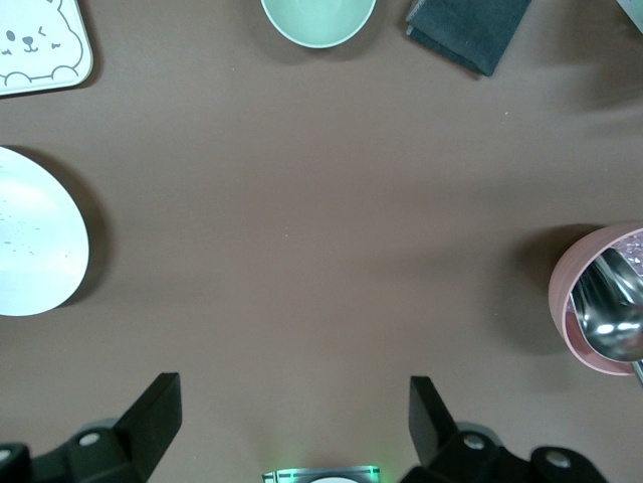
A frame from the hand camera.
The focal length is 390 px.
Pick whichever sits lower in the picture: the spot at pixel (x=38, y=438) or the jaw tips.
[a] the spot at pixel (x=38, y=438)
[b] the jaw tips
[a]

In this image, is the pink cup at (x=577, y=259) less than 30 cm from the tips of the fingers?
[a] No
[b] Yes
[a]

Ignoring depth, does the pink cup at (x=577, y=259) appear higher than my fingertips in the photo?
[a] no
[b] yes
[b]

